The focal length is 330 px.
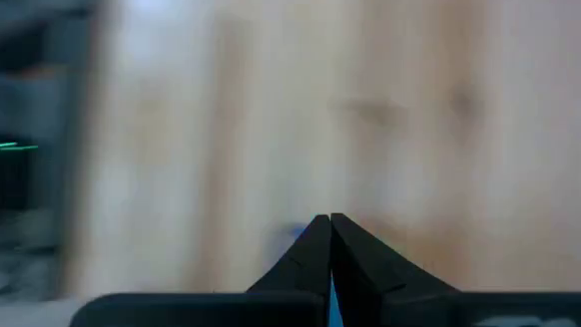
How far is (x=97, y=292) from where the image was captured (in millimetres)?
302

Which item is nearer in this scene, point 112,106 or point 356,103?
point 356,103

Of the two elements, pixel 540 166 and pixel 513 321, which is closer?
pixel 513 321

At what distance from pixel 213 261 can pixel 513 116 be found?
210 mm

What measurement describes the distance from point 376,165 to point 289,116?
0.070 metres

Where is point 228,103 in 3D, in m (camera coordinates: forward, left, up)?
(0.254, 0.048, 0.046)

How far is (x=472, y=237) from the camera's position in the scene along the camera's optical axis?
16.1 cm

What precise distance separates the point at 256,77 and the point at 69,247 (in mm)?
268

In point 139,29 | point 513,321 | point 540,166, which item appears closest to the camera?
point 513,321

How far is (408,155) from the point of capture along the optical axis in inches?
7.19

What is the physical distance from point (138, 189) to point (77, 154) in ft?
0.365

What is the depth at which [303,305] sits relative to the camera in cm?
3.5

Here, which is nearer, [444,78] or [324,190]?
[444,78]

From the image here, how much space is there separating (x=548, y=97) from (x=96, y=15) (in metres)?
0.421

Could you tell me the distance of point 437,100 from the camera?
0.179 meters

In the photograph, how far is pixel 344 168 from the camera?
20.1 cm

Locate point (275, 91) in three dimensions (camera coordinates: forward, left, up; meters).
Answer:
(0.234, 0.010, 0.051)

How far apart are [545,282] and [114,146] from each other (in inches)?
13.55

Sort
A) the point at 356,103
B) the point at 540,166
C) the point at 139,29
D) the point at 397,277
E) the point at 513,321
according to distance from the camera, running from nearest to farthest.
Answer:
the point at 513,321 < the point at 397,277 < the point at 540,166 < the point at 356,103 < the point at 139,29

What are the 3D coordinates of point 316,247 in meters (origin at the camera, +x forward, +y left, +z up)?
(0.078, -0.006, -0.020)

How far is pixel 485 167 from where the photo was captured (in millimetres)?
163

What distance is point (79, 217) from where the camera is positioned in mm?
332

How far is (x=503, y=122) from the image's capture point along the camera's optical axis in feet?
0.531
